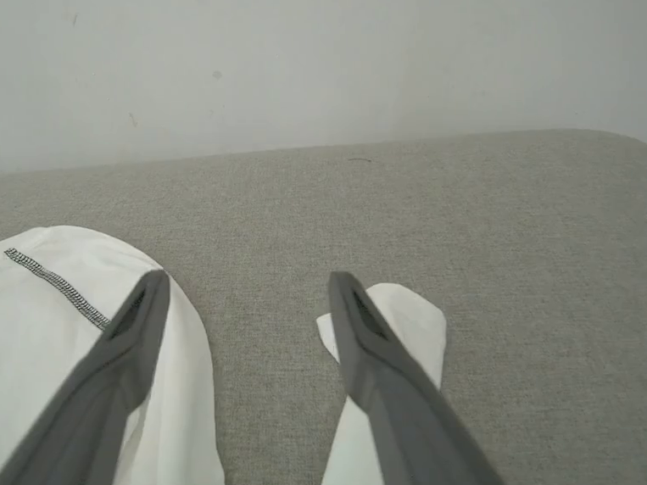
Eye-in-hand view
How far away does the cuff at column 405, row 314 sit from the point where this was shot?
Depth: 24.3 cm.
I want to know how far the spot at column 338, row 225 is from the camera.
32.0 cm, roughly.
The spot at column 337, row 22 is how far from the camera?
Roughly 47.2 cm from the viewpoint.
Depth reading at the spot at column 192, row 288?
I'd say 26.8 cm.
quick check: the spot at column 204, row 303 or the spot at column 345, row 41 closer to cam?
The spot at column 204, row 303 is closest.
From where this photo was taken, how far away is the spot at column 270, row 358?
The depth is 23.1 cm.
